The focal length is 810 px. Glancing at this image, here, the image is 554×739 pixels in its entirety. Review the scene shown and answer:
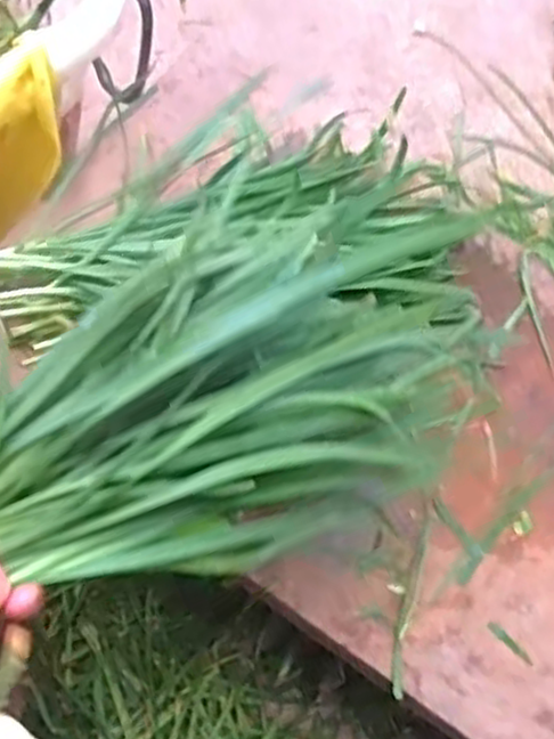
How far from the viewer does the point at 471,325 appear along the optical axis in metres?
0.491

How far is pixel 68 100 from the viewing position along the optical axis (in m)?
0.679

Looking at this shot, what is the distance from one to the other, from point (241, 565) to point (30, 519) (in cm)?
10.1

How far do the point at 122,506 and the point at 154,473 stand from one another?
0.022m

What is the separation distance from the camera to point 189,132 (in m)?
0.722

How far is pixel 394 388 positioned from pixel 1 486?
8.26 inches

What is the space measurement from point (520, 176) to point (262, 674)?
2.422 feet

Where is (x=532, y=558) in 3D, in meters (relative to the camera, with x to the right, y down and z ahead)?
(0.181, 0.139, 0.598)

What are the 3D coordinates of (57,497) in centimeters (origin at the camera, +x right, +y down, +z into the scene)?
(-9.6, 5.6, 34.3)

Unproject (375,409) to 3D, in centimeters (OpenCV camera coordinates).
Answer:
(4.8, 2.4, 43.0)

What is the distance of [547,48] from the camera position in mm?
1215

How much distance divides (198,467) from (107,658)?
0.415m

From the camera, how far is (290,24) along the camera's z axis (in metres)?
1.258

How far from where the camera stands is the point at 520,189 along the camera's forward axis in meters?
1.161

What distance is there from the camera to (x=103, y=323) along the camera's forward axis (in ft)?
1.285

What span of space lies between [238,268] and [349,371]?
3.12 inches

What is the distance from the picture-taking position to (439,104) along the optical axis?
3.843 ft

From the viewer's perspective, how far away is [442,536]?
0.586 metres
